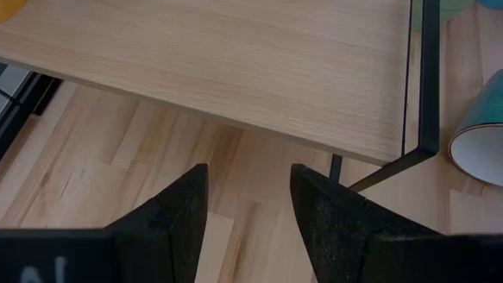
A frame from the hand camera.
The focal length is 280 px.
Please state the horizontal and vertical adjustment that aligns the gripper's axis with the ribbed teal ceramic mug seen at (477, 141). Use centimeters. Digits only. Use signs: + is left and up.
(-26.0, -5.8)

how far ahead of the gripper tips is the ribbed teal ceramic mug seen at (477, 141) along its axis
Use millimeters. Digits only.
184

